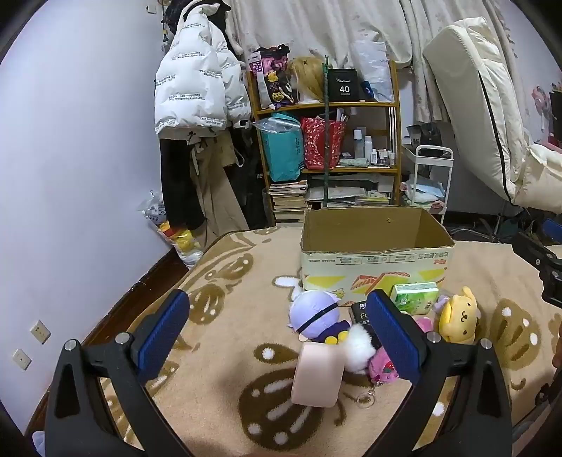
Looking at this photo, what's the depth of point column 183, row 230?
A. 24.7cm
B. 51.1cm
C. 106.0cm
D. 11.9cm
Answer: C
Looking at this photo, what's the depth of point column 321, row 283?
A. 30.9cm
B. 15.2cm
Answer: A
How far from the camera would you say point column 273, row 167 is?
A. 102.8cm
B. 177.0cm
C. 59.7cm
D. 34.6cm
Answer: A
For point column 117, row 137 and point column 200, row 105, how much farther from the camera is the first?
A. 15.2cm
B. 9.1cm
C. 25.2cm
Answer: A
